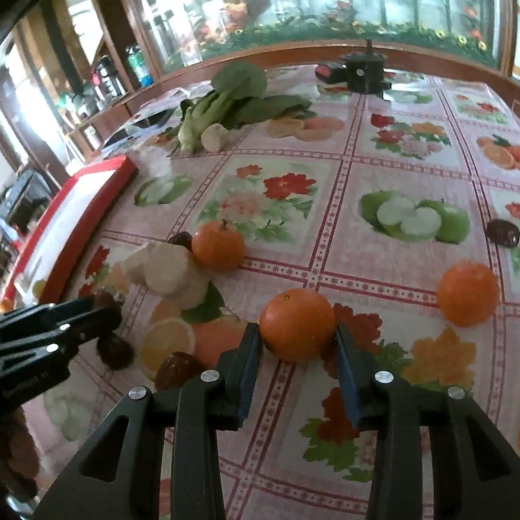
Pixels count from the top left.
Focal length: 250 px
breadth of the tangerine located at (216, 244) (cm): 3
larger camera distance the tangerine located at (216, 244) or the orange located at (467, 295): tangerine
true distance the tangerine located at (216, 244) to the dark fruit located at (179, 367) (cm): 7
